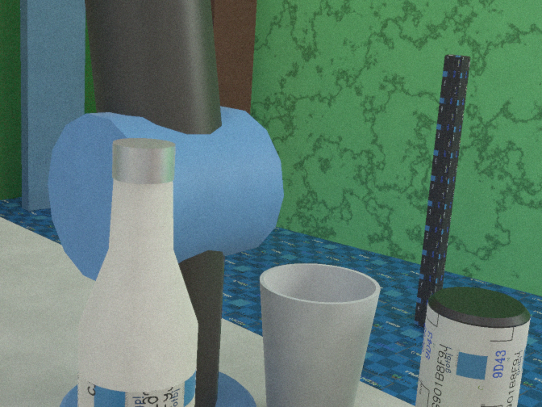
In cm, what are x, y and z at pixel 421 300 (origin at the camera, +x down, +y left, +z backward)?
(29.5, -46.0, -240.3)

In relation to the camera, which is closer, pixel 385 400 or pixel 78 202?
pixel 78 202

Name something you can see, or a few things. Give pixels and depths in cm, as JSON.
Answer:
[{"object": "bottle", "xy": [139, 293], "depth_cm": 37.7}]

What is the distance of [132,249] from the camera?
0.377 meters

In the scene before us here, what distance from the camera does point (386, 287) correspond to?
9.045 feet

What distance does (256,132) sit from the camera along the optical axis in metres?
0.506

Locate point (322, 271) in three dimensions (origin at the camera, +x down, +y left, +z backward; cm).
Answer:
(5.2, -3.9, -60.0)

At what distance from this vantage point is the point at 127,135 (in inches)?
17.25

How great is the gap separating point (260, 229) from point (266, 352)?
0.102 metres

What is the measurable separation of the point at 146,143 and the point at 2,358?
0.367m

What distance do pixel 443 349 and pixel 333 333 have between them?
0.239 ft

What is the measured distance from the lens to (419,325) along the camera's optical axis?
7.934 ft

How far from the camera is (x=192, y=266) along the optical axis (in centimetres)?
48.2

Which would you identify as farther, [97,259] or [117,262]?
[97,259]

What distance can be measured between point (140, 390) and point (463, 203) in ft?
8.679

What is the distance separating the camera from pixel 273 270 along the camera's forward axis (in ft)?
1.913

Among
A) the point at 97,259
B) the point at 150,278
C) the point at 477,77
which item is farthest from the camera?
the point at 477,77

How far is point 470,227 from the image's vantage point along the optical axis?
2.903m
